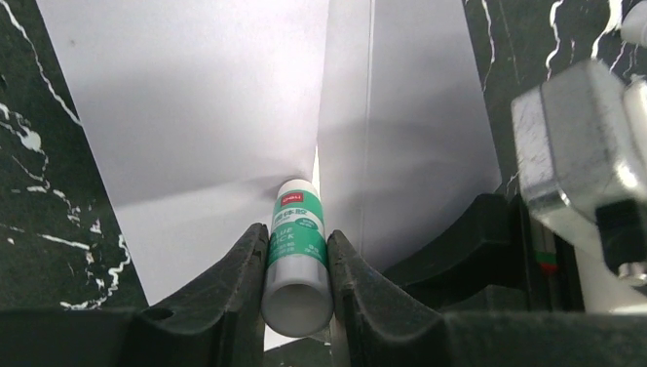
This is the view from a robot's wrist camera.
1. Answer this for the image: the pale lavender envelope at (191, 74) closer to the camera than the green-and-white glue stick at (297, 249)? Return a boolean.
false
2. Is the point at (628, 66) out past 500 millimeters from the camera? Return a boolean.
false
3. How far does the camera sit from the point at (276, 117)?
approximately 16.7 centimeters
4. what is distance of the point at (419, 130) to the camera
approximately 20.1 centimeters
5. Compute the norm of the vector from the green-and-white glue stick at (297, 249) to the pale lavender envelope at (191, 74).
approximately 7.3 centimeters
